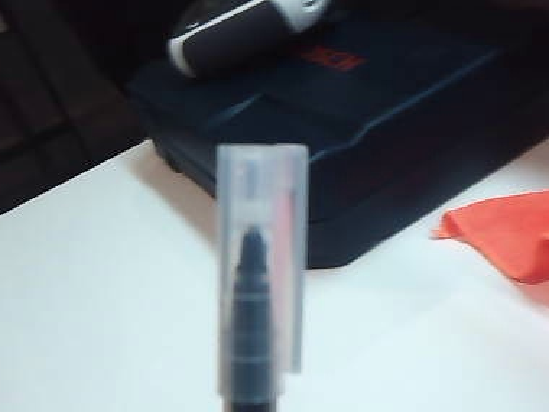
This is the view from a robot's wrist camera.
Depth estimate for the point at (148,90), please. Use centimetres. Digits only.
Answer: 66.0
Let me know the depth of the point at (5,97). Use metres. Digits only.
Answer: 2.613
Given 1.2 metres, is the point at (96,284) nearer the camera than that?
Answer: Yes.
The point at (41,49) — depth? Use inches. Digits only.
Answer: 102.9
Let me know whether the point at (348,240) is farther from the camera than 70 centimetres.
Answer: No.
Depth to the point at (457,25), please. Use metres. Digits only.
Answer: 0.542
